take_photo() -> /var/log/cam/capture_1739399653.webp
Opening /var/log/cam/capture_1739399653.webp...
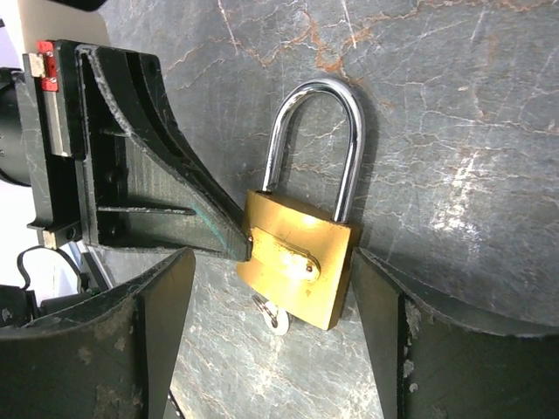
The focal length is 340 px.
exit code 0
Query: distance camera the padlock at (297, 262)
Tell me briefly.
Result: The depth of the padlock at (297, 262) is 15.7 cm.
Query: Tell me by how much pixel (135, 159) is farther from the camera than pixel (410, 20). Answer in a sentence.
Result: Subtracting the depth of pixel (410, 20) from that of pixel (135, 159) gives 3.9 cm.
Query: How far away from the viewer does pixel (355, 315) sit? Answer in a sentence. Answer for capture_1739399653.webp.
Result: The estimated depth of pixel (355, 315) from the camera is 15.5 cm.
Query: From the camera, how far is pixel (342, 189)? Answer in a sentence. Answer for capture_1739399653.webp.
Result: Relative to the camera, pixel (342, 189) sits at a depth of 14.9 cm.
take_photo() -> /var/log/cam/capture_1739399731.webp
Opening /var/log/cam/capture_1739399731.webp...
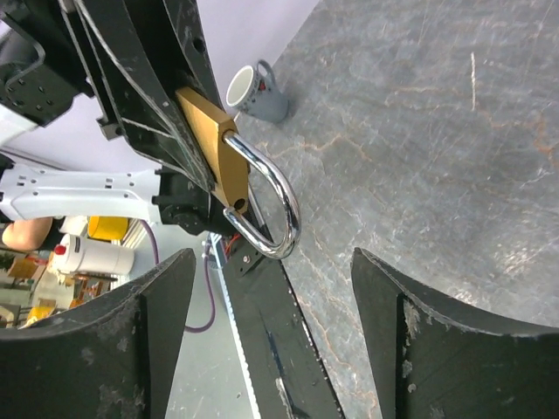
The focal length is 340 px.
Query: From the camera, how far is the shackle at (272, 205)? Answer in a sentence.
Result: By my estimate, the shackle at (272, 205) is 53.1 cm from the camera.
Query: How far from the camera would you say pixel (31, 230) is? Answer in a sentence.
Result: The estimated depth of pixel (31, 230) from the camera is 113.2 cm.
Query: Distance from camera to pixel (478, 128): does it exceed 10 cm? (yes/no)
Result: yes
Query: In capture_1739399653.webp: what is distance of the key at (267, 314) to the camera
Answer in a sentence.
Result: Looking through the camera, the key at (267, 314) is about 19.5 cm away.
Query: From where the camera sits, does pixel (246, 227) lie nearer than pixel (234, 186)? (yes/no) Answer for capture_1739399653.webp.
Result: yes
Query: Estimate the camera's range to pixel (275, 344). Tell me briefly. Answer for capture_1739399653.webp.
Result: Looking through the camera, pixel (275, 344) is about 19.8 cm away.
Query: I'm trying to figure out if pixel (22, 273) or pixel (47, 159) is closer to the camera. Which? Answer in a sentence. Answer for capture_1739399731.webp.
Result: Weighing pixel (22, 273) against pixel (47, 159) for camera distance, the nearer is pixel (47, 159).
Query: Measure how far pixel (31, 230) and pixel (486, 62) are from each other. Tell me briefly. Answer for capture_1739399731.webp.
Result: Going straight from pixel (31, 230) to pixel (486, 62) covers 132.4 cm.
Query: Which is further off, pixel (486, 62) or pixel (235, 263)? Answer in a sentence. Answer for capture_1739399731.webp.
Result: Between pixel (486, 62) and pixel (235, 263), the greater distance from the camera belongs to pixel (235, 263).
